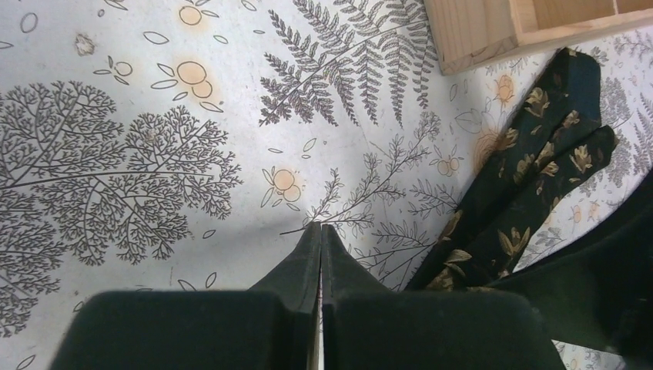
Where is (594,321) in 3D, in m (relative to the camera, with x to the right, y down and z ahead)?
(0.135, 0.067, 0.166)

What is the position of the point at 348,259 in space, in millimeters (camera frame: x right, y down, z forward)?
(6, 22, 101)

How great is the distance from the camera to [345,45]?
173mm

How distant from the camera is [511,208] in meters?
0.214

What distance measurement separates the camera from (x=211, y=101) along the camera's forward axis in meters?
0.140

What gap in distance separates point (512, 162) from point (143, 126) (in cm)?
22.1

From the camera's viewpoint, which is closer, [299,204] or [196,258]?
[196,258]

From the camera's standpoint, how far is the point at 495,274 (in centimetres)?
20.0

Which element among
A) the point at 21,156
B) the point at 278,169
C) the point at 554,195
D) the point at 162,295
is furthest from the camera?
the point at 554,195

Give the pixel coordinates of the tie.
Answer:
(532, 193)

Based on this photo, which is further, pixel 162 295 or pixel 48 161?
pixel 48 161

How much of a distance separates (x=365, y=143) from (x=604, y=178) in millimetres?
271

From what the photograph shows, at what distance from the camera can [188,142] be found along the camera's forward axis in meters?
0.135

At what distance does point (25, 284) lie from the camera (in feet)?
0.362

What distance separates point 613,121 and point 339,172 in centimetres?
31.2

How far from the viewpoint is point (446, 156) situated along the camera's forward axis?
207mm

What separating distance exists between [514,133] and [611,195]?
167 mm

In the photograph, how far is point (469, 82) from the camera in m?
0.219

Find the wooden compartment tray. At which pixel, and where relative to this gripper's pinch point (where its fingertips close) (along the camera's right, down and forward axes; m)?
(493, 31), offset (0.088, -0.100, 0.022)
